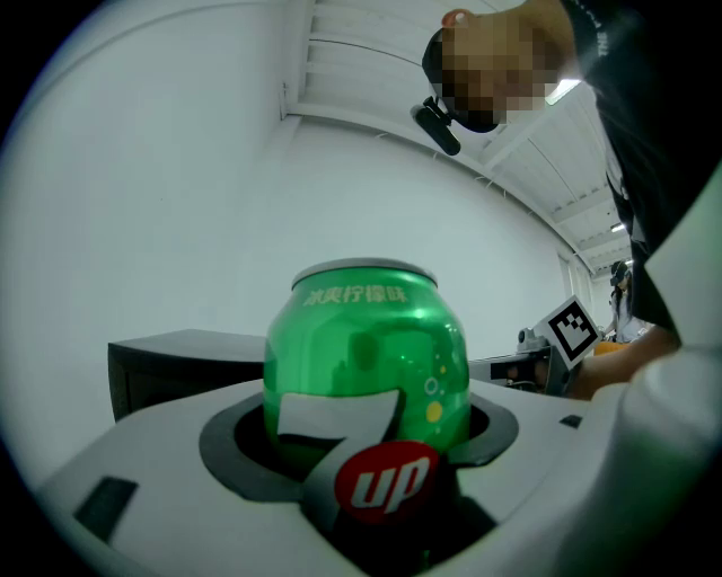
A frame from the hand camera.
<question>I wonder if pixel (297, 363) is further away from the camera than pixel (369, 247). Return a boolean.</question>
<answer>False</answer>
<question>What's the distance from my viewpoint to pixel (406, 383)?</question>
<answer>6.0 cm</answer>
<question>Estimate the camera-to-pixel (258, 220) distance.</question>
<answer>83.9 cm</answer>
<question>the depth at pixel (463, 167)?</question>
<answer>146.9 cm</answer>
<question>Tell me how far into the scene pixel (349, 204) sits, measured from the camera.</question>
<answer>103.3 cm</answer>
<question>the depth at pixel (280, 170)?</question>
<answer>95.2 cm</answer>
